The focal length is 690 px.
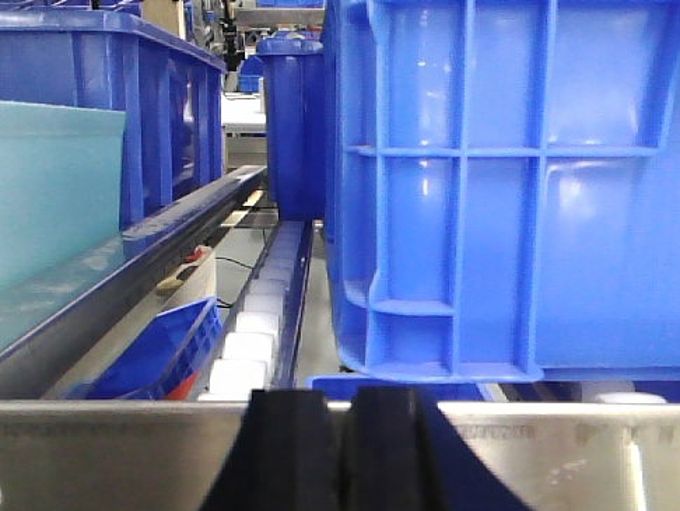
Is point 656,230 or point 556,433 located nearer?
point 556,433

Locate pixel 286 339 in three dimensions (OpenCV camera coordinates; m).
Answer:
(-0.030, 0.048, 0.392)

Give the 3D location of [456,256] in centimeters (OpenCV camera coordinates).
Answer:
(4.4, 0.1, 26.0)

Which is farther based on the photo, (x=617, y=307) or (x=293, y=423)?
(x=617, y=307)

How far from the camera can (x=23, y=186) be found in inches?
14.27

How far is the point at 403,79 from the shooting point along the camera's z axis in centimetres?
24.7

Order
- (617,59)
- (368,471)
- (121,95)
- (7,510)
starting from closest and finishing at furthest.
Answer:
1. (368,471)
2. (7,510)
3. (617,59)
4. (121,95)

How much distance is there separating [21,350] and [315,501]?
21.9 cm

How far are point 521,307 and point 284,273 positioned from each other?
0.29 metres

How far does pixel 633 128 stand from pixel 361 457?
201mm

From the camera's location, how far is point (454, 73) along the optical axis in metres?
0.24

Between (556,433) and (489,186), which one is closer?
(556,433)

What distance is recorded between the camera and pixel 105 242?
47.3 cm

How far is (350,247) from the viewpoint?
28.8cm

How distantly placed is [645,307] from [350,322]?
0.12 metres

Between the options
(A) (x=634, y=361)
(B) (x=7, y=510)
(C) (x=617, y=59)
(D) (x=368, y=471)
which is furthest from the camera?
(A) (x=634, y=361)

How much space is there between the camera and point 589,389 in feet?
0.96

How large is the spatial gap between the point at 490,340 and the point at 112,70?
15.55 inches

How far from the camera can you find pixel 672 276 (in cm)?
26.8

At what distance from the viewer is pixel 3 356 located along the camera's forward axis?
10.03 inches

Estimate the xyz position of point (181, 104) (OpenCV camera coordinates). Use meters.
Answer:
(-0.164, -0.157, 0.716)

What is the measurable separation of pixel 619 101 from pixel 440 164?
6.6 cm

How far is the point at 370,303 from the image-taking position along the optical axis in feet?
0.88
